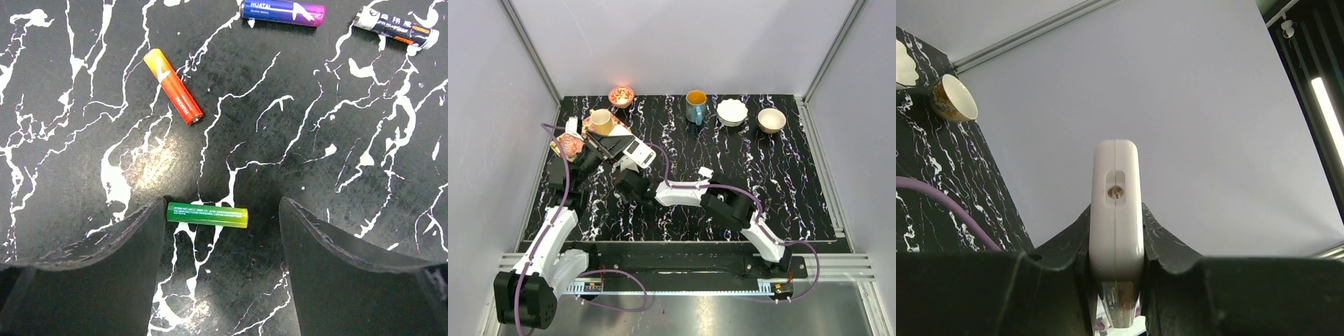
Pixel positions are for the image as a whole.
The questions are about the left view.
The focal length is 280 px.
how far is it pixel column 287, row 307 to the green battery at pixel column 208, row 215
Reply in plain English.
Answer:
Pixel column 287, row 307 and the green battery at pixel column 208, row 215 sit about 2.8 in from each other.
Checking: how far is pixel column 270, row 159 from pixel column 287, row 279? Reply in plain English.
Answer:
The Euclidean distance from pixel column 270, row 159 to pixel column 287, row 279 measures 2.7 in.
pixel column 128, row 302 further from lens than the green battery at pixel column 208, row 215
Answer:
No.
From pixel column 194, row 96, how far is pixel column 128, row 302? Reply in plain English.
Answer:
The estimated distance from pixel column 128, row 302 to pixel column 194, row 96 is 4.2 in.
